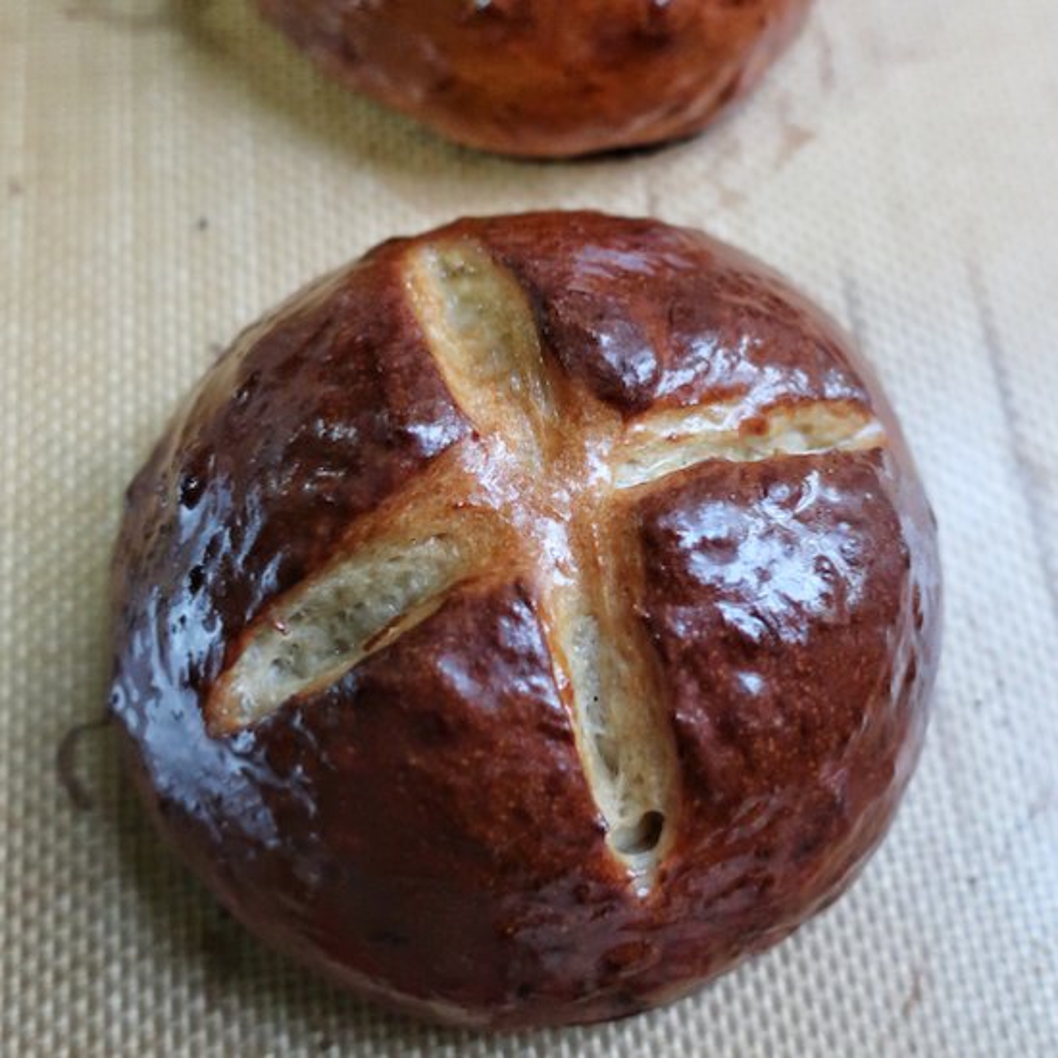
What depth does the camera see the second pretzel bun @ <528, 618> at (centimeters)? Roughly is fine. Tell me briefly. About 24 centimeters.
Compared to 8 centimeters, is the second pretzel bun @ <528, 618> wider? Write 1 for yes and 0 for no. 1
